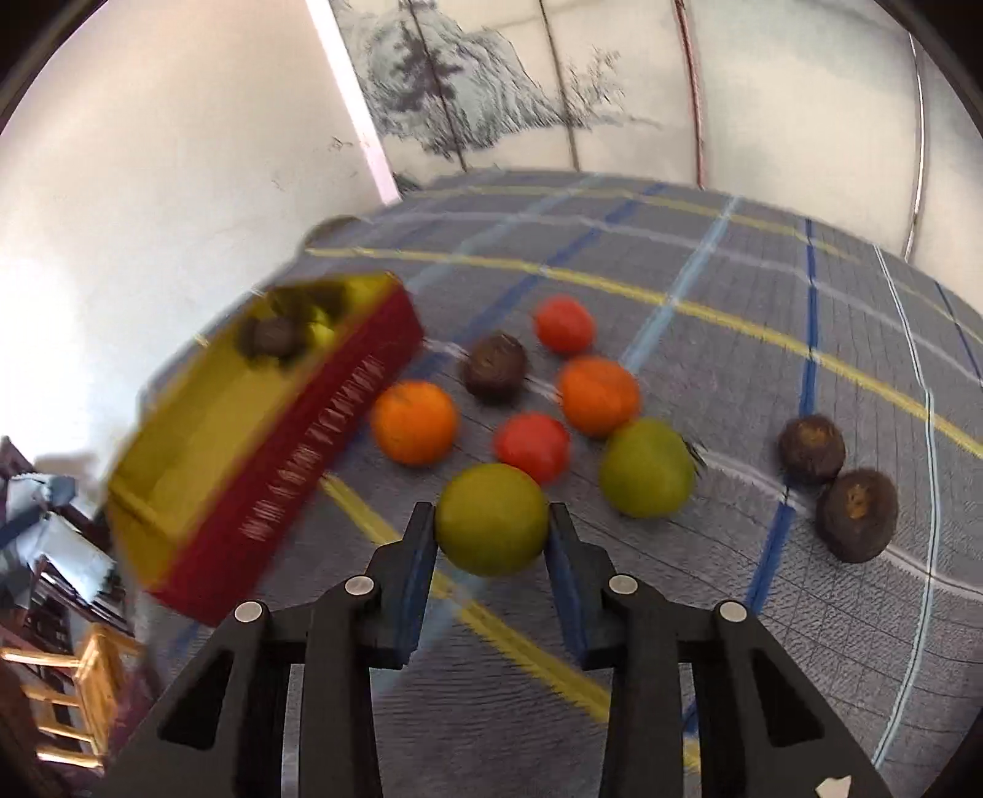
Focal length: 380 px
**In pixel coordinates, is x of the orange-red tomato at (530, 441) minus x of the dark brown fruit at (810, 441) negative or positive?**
negative

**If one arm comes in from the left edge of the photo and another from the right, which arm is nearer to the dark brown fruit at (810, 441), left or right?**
right

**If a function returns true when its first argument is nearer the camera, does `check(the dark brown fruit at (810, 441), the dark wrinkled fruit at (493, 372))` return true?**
yes

